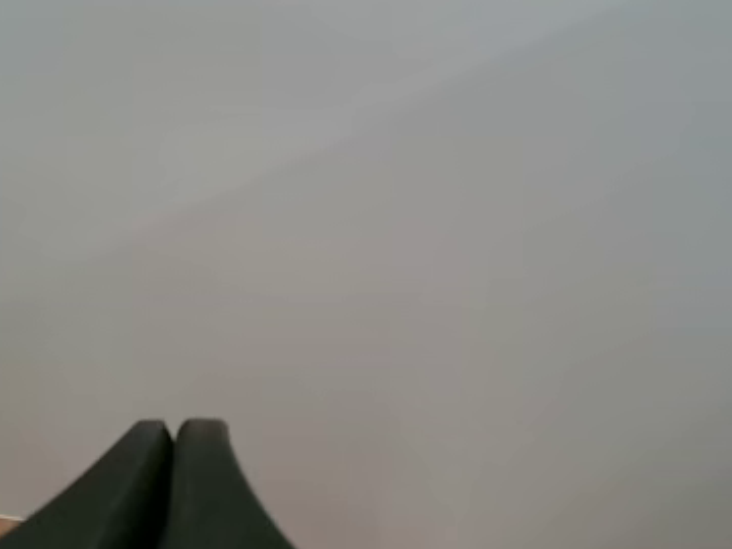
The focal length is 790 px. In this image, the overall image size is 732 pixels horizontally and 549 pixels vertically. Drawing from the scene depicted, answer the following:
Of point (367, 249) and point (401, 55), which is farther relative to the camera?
point (367, 249)

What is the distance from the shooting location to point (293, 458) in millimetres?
471

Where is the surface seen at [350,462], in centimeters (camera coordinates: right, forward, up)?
(-1.0, 47.2, -11.1)

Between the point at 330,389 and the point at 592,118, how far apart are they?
0.20m

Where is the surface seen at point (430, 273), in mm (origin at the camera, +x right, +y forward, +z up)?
(29, 375, 1)

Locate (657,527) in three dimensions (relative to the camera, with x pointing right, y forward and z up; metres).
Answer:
(0.174, 0.506, -0.153)

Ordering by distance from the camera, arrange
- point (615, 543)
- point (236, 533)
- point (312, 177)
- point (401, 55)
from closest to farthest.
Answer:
point (236, 533)
point (401, 55)
point (312, 177)
point (615, 543)

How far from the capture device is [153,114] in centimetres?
32.0

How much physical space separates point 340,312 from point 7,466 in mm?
263

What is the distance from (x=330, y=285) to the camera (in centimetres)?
38.0

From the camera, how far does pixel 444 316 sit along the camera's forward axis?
0.39 metres

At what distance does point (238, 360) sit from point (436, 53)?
0.20 m

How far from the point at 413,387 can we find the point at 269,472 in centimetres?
11.7

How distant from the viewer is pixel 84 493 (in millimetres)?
87

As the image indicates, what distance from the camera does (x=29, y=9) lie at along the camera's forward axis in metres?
0.29

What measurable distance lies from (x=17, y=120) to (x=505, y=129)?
20.5 cm

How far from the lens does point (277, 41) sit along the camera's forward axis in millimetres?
301

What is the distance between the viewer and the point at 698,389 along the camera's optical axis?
42.3 cm

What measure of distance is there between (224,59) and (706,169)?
0.20 meters

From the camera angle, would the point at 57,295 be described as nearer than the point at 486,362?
Yes

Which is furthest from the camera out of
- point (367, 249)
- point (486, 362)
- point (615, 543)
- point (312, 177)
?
point (615, 543)

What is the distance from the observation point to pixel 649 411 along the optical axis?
435 mm

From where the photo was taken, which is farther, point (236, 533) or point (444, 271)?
point (444, 271)
